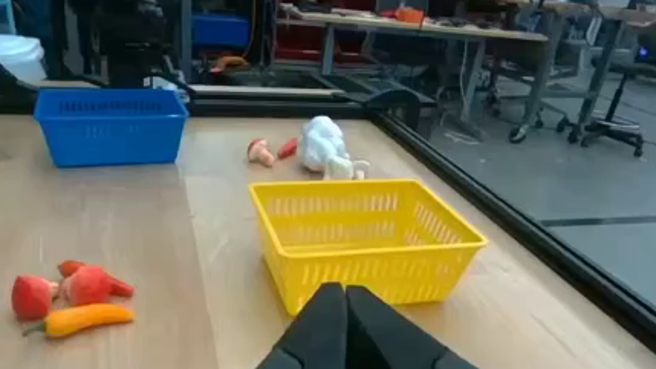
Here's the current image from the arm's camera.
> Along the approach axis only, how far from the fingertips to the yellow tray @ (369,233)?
Roughly 303 millimeters.
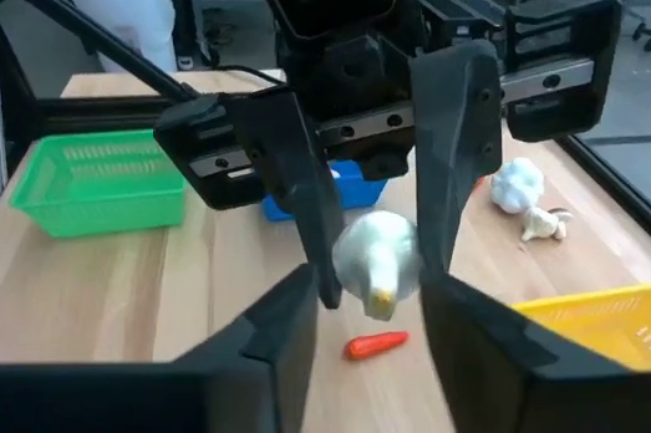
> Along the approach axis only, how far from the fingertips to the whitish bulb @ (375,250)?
Roughly 8 millimeters.
